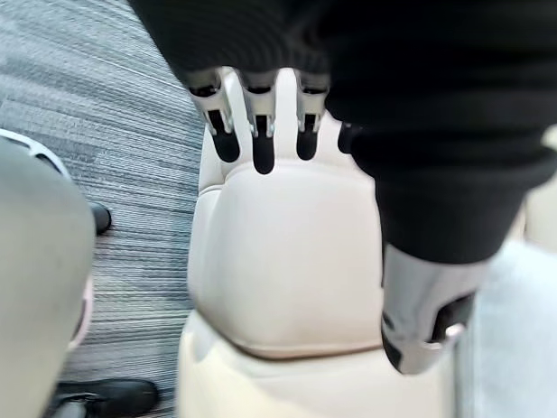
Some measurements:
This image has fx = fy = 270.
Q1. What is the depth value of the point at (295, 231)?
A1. 10.7in

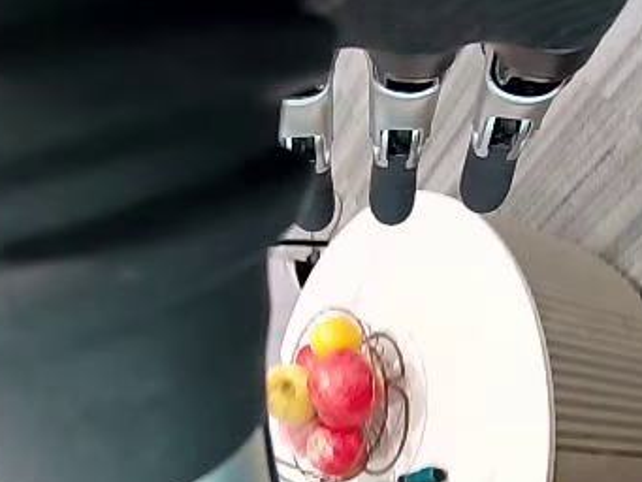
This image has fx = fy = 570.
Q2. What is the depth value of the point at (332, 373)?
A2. 24.8in

